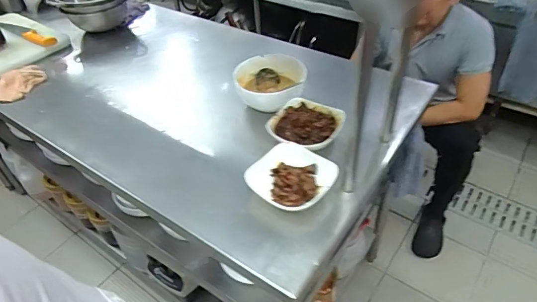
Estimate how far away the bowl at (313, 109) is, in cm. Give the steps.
Edge pixels: (273, 115), (337, 134)
True size ≈ 15.1 cm
Apparent size = √((337 − 273)² + (134 − 115)²) = 67 px
Focal length ≈ 390 px
Depth = focal length × true size / apparent size = 390 × 15.1 / 67 = 87.9 cm
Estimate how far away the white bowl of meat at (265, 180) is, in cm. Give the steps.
Edge pixels: (261, 157), (322, 198)
True size ≈ 14.8 cm
Apparent size = √((322 − 261)² + (198 − 157)²) = 73 px
Depth = focal length × true size / apparent size = 390 × 14.8 / 73 = 79.1 cm
